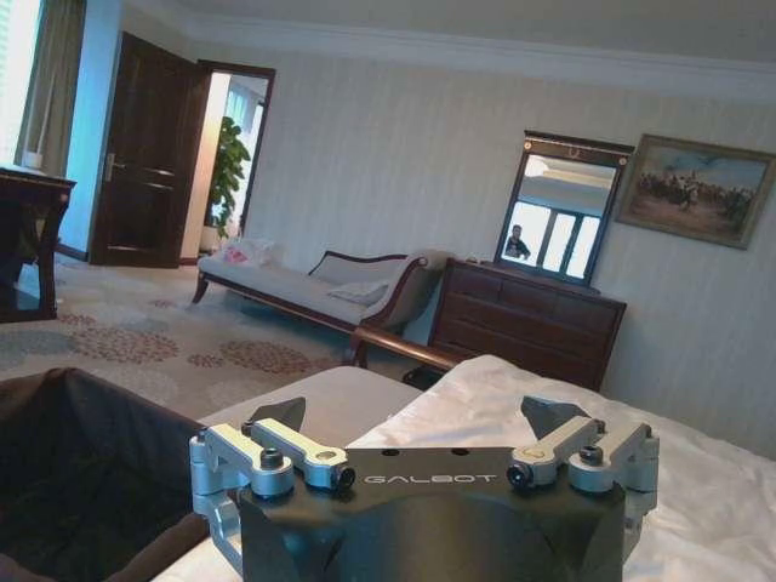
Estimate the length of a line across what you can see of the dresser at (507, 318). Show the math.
Real size ≈ 150.1 cm
Edges: (438, 300), (612, 345)
Size in the image = sqrt((612 - 438)^2 + (345 - 300)^2) = 180 px
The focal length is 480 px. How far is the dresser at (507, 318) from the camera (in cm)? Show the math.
Depth = focal length * real size / size in the image = 480 * 150.1 / 180 = 400.3 cm
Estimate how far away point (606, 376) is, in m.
4.50
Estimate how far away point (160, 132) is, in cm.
562.9
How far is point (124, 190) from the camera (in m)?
5.44
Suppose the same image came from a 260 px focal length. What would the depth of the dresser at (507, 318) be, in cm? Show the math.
Depth = focal length * real size / size in the image = 260 * 150.1 / 180 = 216.8 cm
